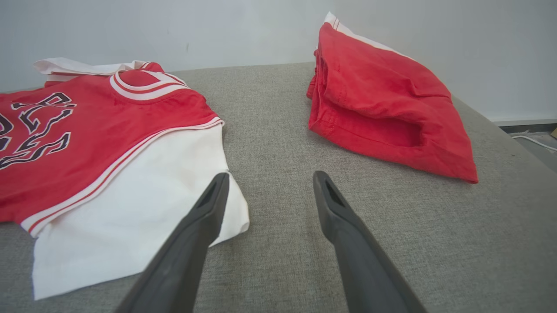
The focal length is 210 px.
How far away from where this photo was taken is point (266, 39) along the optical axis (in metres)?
0.505

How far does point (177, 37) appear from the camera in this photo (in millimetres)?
483

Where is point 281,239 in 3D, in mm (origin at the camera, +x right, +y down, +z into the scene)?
(3, 55, 140)

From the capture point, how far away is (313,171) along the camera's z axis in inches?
6.94

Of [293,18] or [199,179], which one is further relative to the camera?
[293,18]

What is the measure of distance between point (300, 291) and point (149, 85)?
0.811 ft

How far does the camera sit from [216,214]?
0.087m

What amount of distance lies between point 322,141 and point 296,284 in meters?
0.122

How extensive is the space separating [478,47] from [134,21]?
0.858m

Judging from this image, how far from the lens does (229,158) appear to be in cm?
18.7

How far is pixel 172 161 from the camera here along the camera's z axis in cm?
17.3

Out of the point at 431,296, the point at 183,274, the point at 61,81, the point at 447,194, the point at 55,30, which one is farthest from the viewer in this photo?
the point at 55,30

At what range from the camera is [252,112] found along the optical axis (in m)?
0.237

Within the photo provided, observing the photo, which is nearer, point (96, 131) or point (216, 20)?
point (96, 131)

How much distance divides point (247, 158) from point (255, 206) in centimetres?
4.8

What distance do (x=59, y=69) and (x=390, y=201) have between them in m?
0.424

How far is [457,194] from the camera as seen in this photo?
0.541 feet

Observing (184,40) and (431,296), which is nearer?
(431,296)

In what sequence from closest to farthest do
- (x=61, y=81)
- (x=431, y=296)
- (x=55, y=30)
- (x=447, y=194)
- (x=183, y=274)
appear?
(x=183, y=274), (x=431, y=296), (x=447, y=194), (x=61, y=81), (x=55, y=30)

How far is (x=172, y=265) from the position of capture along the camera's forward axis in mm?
63

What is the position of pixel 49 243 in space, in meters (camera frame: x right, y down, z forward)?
(-0.156, 0.060, 0.138)

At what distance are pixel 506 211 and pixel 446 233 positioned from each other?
0.062 m

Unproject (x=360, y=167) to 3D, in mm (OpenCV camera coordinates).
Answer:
(71, 10, 179)
